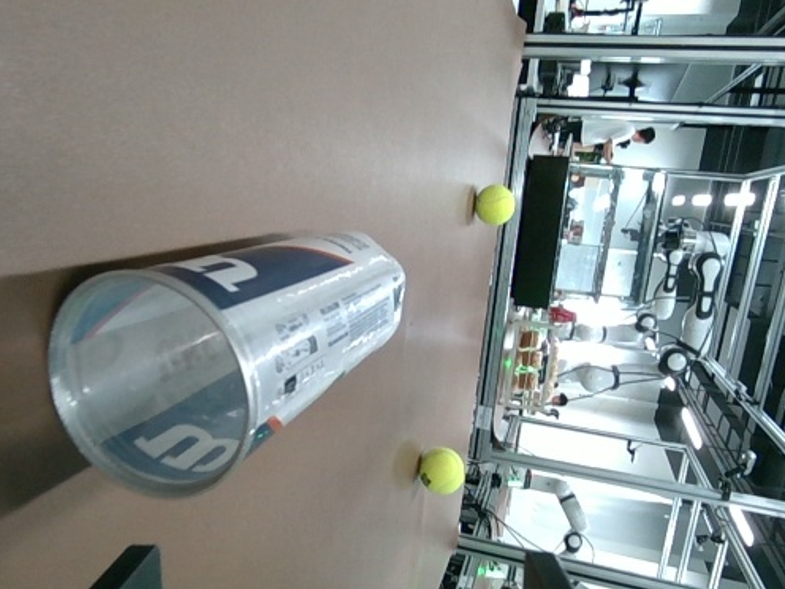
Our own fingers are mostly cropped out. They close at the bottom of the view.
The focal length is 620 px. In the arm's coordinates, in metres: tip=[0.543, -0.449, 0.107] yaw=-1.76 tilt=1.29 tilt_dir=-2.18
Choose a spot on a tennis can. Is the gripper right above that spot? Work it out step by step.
Tennis can: pixel (227, 355)
Where the gripper would land: (11, 502)
Gap right in the picture: about 0.052 m
Gap up in the picture: about 0.034 m
Picture right, in the arm's axes = (cos(yaw), sin(yaw)) = (cos(-1.76), sin(-1.76)) = (-0.188, -0.982)
Picture up, in the arm's axes = (-sin(yaw), cos(yaw)) = (0.982, -0.188)
Move = gap right * picture right + gap up * picture up = 0.052 * (-0.188, -0.982) + 0.034 * (0.982, -0.188) = (0.024, -0.057) m
New position = tip + move = (0.543, -0.449) + (0.024, -0.057) = (0.567, -0.506) m
Length of the move = sqrt(0.024^2 + (-0.057)^2) = 0.062 m
Lined up (within 0.02 m)? 0.062 >= 0.02, so no
